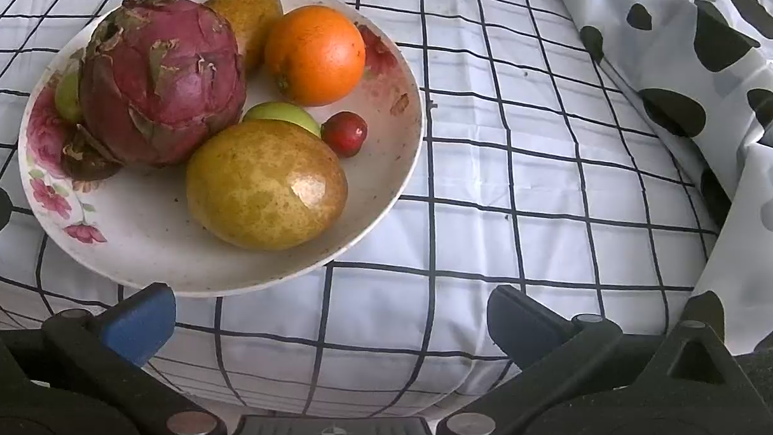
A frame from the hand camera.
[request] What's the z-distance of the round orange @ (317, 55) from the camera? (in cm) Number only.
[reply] 22.0
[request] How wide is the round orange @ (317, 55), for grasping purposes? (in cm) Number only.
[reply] 4.6
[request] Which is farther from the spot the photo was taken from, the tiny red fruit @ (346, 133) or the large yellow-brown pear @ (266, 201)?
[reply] tiny red fruit
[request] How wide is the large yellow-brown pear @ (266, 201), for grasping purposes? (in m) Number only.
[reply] 0.058
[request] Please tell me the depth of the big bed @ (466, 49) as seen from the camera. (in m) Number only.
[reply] 0.304
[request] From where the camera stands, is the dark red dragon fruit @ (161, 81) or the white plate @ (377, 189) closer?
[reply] dark red dragon fruit
